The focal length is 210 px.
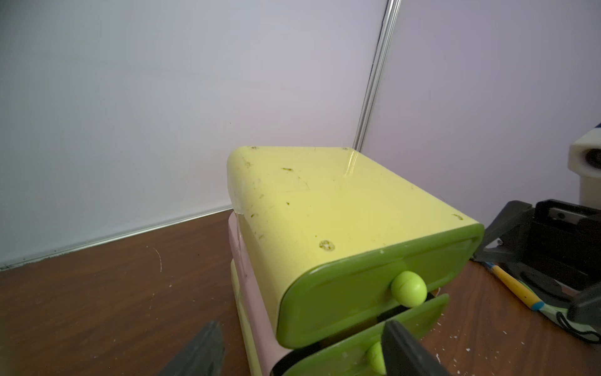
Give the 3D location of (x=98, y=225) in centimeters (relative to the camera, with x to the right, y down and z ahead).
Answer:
(-39.3, 4.1, 40.9)

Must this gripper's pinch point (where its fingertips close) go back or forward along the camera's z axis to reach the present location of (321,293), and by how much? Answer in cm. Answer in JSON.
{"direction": "forward", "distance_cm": 2.5}

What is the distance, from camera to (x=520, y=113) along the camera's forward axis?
0.515 m

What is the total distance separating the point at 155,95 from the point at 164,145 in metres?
0.088

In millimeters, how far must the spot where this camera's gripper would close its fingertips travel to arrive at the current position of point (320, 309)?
37

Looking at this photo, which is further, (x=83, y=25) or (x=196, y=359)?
(x=83, y=25)

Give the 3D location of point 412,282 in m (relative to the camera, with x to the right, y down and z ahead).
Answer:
(0.077, 0.051, 0.144)

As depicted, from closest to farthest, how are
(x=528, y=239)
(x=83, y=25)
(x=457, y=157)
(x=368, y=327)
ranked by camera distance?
(x=368, y=327)
(x=528, y=239)
(x=83, y=25)
(x=457, y=157)

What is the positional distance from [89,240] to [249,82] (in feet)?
1.458

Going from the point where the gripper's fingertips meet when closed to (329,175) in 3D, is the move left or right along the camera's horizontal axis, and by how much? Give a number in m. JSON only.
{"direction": "right", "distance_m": 0.029}

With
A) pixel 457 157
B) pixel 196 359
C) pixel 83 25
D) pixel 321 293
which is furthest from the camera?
pixel 457 157

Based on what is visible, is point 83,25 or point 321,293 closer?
point 321,293

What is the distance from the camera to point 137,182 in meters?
0.424

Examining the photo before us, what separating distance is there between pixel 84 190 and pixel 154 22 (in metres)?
0.296

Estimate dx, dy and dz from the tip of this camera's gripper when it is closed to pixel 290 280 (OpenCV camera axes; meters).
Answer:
(-0.006, -0.011, 0.019)

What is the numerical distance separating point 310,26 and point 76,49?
0.460 metres

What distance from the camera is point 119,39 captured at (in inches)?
12.93

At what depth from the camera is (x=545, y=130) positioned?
49.1cm

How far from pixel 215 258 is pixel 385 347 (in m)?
0.388

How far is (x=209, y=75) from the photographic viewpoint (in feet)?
1.405

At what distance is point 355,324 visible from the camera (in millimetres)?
154

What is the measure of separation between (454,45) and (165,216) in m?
0.859

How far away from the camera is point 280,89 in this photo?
542 millimetres

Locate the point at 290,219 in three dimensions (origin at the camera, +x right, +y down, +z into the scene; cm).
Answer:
(-0.7, 1.1, 14.2)

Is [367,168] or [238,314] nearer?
[367,168]

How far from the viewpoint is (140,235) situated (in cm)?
44.3

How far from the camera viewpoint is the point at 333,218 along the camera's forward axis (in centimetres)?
14.9
